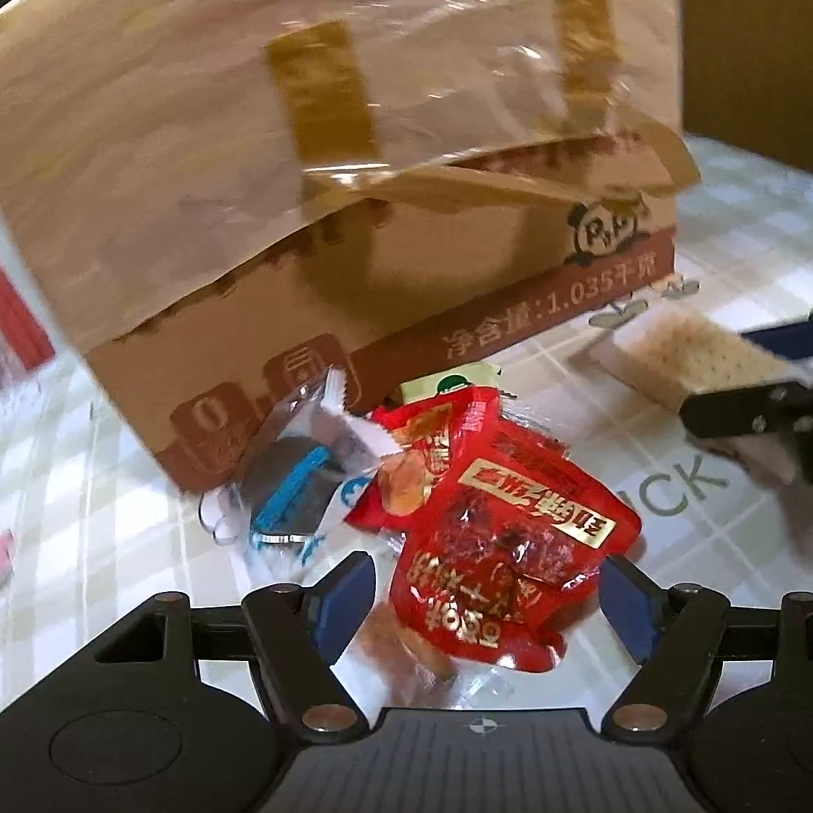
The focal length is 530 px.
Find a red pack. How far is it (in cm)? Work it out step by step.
Pixel: (512, 536)
Edges: (447, 651), (568, 461)
Span in pixels = √((568 − 447)² + (651 − 461)²) = 225 px
Real span ≈ 7.5 cm
Depth = focal length × real span / span in pixels = 530 × 7.5 / 225 = 17.7 cm
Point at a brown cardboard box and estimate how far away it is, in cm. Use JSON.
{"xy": [238, 189], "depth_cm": 14.4}
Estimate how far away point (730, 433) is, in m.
0.18
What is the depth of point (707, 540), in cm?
17.4
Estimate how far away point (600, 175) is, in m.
0.21
